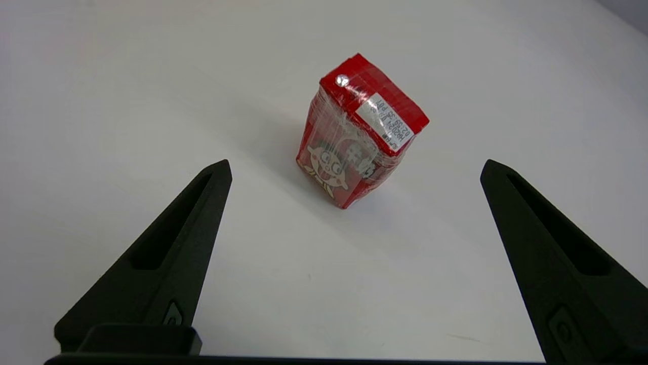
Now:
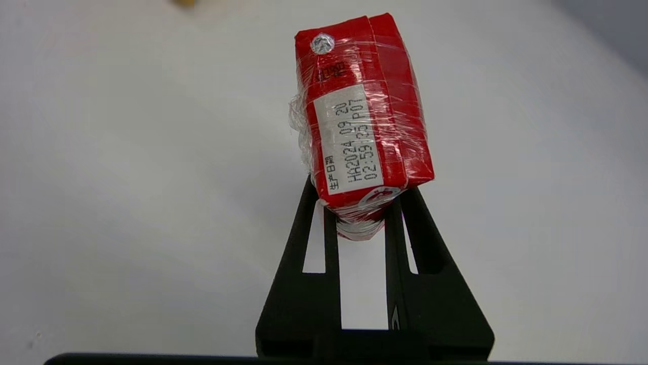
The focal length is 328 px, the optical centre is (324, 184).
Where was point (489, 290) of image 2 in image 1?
hidden
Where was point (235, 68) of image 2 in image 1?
[275, 30]
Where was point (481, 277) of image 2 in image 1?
hidden
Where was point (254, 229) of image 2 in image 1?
hidden
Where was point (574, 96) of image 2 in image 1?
[566, 37]
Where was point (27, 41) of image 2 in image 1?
[98, 19]
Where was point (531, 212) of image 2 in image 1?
[539, 136]
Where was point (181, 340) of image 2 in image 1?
[276, 249]
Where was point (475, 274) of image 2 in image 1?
hidden
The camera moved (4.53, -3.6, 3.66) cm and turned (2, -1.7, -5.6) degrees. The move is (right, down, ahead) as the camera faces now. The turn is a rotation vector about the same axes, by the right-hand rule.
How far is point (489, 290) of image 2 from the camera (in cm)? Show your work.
In image 1: hidden, so can't triangulate
Depth by eye: about 22.0 cm
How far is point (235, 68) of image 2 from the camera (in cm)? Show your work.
In image 1: (275, 30)
Lens distortion: small
With the camera's turn undone = (275, 30) rotated by (-2, 1.7, 5.6) degrees = (300, 41)
Shift in x = 300 - 235 = 65 px
Pixels from centre = 300 - 324 = -24 px
Depth = (focal length * move right - pixels from centre * move ahead) / shift = (328 * 4.53 - (-24) * 3.66) / 65 = (1485.84 - (-87.84)) / 65 = 1573.68 / 65 = 24.2 cm
